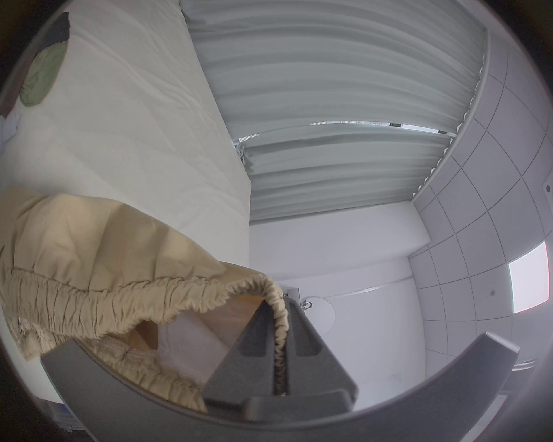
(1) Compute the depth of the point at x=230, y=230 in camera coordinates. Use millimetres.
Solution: approximately 916 millimetres
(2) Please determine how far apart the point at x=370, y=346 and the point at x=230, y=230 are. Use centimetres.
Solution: approximately 277.4 centimetres
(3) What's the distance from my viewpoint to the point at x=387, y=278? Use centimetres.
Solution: approximately 210.6 centimetres
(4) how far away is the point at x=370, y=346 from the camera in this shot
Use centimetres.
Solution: approximately 169.7 centimetres
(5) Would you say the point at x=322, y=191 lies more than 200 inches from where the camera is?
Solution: no
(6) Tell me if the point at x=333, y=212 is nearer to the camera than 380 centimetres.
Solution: yes
